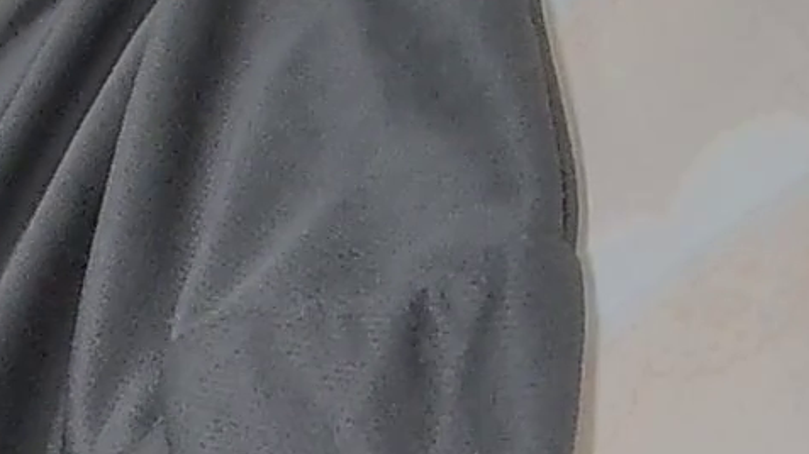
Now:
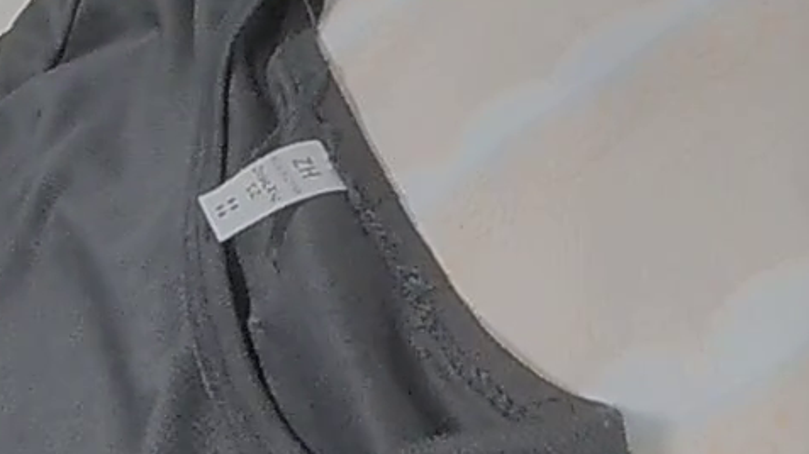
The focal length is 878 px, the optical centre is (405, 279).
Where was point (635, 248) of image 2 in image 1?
out of view
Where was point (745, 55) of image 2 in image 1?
out of view
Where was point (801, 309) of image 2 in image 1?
out of view
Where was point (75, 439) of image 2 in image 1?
out of view
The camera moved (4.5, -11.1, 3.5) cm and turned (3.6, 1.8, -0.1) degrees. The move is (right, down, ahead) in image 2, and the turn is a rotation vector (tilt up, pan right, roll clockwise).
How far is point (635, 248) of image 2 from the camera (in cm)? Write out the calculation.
Match in image 1: out of view, so can't triangulate
Depth by eye ≈ 15.1 cm
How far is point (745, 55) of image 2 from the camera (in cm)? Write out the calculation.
Match in image 1: out of view, so can't triangulate
Depth by eye ≈ 15.9 cm
